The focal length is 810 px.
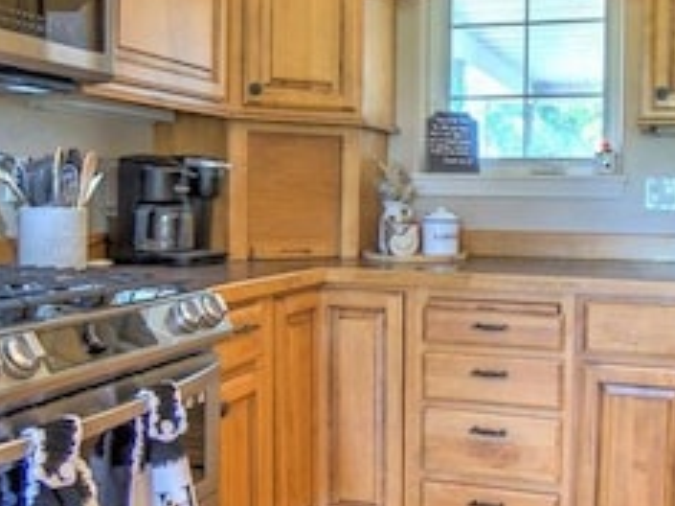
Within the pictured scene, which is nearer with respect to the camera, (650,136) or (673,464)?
(673,464)

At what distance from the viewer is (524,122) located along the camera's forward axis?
9.59 ft

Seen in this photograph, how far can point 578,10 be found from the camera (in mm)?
2824

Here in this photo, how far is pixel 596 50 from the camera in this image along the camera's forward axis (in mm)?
2803

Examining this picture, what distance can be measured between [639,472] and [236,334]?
3.76 ft

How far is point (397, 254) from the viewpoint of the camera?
2.78 metres

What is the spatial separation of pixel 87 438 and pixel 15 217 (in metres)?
1.00

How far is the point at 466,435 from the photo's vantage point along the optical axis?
2.37 m

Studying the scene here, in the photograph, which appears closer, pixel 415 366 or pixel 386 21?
pixel 415 366

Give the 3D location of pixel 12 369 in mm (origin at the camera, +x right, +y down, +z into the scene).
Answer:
(-486, 179, 1402)

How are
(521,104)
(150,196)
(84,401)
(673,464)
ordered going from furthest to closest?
(521,104), (150,196), (673,464), (84,401)

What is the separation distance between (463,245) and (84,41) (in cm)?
147

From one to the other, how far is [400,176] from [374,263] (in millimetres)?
493

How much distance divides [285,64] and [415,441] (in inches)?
49.5

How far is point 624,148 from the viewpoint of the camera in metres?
2.72

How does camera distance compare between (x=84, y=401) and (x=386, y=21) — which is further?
(x=386, y=21)

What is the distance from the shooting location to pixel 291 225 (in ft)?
9.41

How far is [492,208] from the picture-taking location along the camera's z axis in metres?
2.93

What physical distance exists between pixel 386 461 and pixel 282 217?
904 mm

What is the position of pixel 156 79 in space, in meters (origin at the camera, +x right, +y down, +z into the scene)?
(-0.47, -0.48, 2.34)

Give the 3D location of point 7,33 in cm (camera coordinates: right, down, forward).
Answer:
(-66, -46, 183)

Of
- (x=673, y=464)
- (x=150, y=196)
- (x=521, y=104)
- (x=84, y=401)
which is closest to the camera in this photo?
(x=84, y=401)

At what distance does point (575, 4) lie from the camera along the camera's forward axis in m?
2.83
